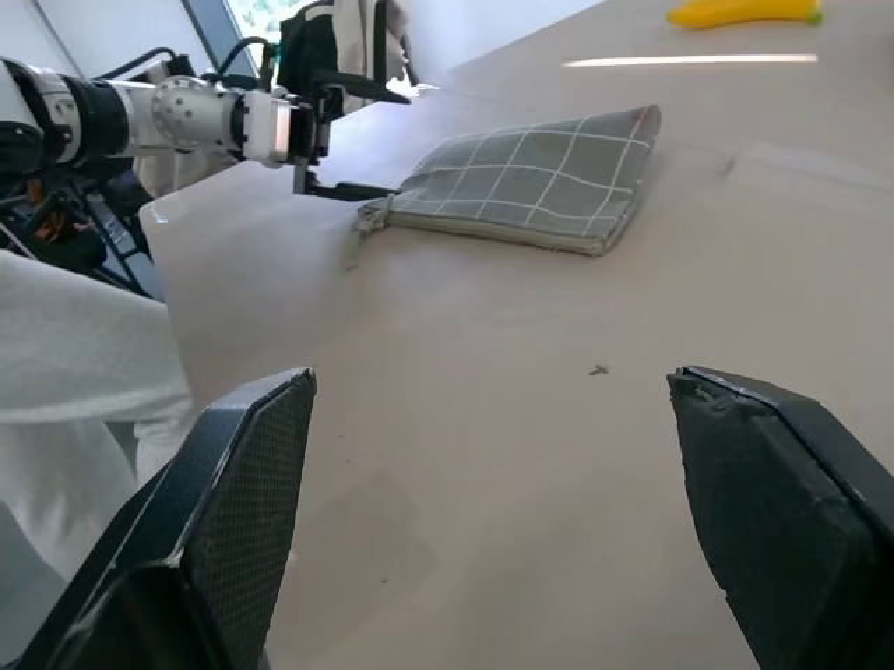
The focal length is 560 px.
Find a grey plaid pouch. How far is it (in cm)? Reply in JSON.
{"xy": [545, 184], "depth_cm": 37.9}
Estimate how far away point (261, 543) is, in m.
0.073
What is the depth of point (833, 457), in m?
0.064
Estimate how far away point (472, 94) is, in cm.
66.6
